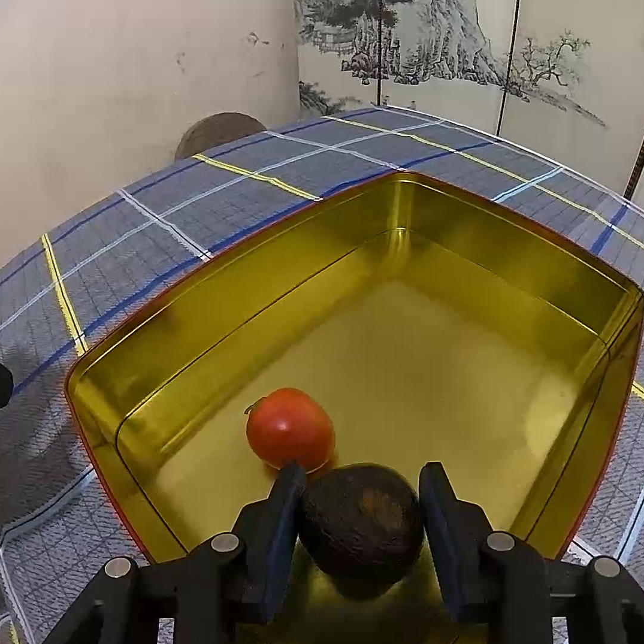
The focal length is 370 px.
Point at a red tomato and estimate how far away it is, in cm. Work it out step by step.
Pixel: (290, 429)
Edge pixels: (246, 430), (333, 430)
Span in pixels = 333 - 246 = 87 px
Physical span ≈ 3.3 cm
Depth = focal length × physical span / span in pixels = 370 × 3.3 / 87 = 14.0 cm
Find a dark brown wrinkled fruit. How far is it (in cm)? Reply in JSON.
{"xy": [360, 528], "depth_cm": 9.1}
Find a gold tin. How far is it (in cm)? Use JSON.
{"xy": [633, 307], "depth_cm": 15.8}
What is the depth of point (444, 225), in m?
0.223
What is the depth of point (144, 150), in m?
1.090
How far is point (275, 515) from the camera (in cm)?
8.8
